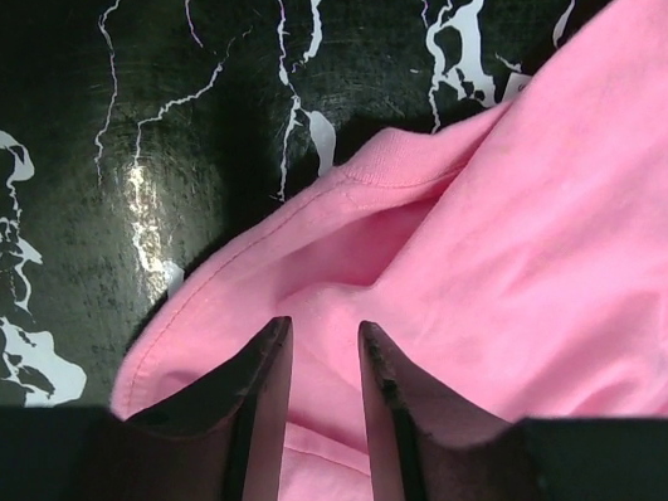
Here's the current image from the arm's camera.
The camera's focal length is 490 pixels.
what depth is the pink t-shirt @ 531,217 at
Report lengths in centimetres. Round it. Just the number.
18
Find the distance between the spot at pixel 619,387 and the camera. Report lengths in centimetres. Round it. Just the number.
21
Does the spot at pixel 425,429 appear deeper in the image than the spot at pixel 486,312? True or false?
False.
